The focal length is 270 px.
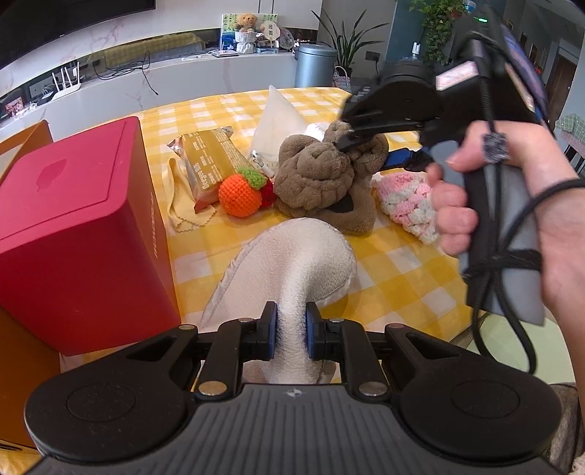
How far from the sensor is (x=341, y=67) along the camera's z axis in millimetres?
1487

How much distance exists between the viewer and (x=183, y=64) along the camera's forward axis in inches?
44.60

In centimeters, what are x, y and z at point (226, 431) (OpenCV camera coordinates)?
(-1.4, 4.0, 4.7)

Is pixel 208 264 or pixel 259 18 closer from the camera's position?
pixel 208 264

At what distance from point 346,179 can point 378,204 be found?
0.212 feet

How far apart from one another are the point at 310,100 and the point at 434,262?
39.5 centimetres

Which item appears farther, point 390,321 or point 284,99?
point 284,99

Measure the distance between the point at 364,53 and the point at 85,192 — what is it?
2.340 m

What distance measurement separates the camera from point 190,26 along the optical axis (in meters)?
1.139

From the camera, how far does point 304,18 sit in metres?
1.369

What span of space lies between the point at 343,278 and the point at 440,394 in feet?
0.359

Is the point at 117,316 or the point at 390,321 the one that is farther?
the point at 390,321

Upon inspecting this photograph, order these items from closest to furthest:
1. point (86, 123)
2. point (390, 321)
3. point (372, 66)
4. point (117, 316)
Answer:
point (117, 316)
point (390, 321)
point (86, 123)
point (372, 66)

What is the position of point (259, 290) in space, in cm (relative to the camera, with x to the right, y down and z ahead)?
(-1.9, 2.6, 15.1)

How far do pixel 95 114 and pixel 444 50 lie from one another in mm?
2654

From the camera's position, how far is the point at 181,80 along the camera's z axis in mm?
1196

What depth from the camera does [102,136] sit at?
0.423ft

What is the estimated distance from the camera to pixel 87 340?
13.6cm

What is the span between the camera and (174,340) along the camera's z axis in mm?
81

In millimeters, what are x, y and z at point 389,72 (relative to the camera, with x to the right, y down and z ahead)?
(55, -99, 127)

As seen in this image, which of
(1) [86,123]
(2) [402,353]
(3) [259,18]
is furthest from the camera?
(3) [259,18]

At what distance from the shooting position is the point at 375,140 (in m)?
0.228

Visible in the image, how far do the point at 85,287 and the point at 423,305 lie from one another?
9.17 inches
